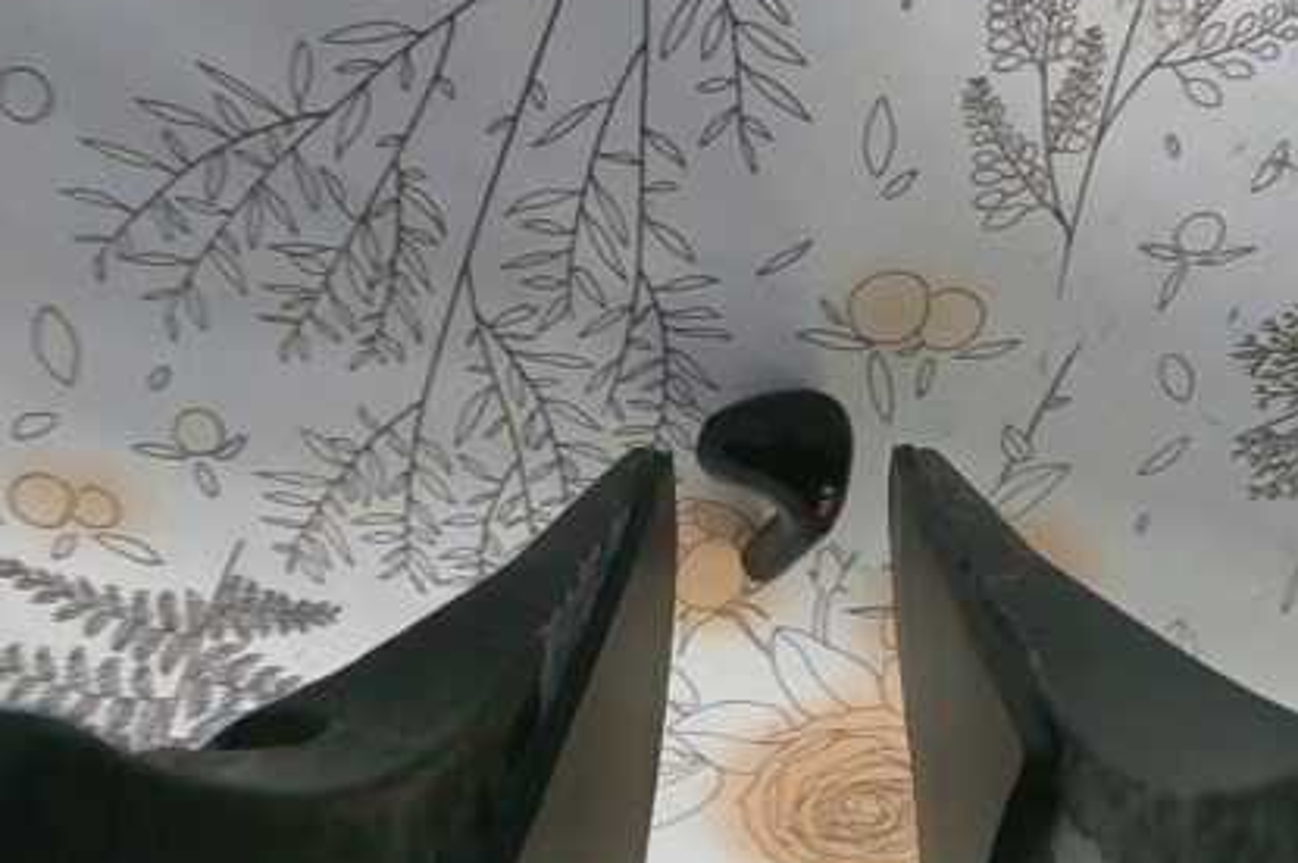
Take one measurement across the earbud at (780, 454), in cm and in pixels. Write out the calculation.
True size ≈ 2.0 cm
Edge pixels: (756, 398), (817, 542)
Apparent size = √((817 - 756)² + (542 - 398)²) = 156 px
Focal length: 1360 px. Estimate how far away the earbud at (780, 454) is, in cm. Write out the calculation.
Distance from the camera = focal length × true size / apparent size = 1360 × 2.0 / 156 = 17.4 cm
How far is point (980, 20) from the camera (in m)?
0.14
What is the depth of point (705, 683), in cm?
19.1
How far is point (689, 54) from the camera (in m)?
0.14
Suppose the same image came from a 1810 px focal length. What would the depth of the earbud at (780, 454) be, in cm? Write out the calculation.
Distance from the camera = focal length × true size / apparent size = 1810 × 2.0 / 156 = 23.2 cm
